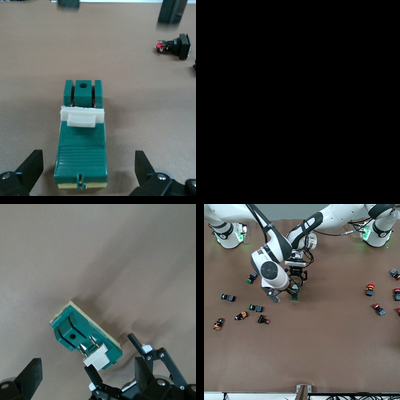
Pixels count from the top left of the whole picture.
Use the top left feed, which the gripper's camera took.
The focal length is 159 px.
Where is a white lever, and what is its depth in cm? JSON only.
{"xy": [83, 116], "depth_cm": 13.6}
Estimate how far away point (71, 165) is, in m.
0.129
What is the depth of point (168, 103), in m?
0.226
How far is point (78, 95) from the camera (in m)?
0.163
